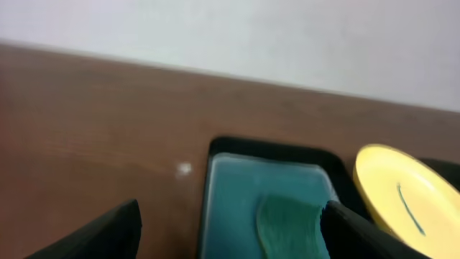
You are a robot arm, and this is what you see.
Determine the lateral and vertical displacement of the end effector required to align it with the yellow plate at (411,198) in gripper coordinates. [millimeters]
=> Go 246 mm right and 152 mm down.
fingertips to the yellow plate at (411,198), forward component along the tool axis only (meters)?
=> Something like 0.173 m.
